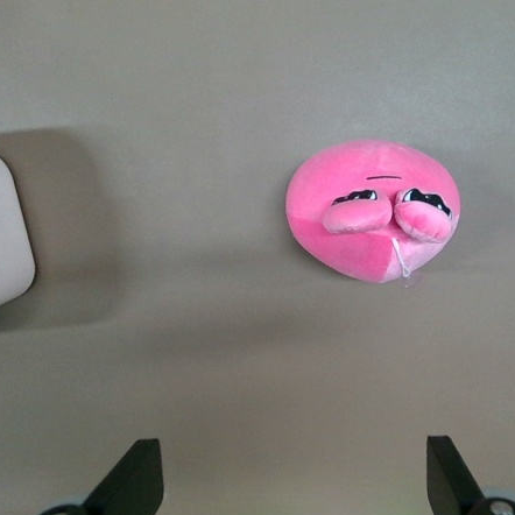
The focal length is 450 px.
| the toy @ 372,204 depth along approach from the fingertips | 23.9 cm |
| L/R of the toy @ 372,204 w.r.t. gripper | right |
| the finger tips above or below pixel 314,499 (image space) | above |
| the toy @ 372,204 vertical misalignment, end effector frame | up by 9.9 cm |
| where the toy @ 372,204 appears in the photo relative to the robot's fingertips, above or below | above |
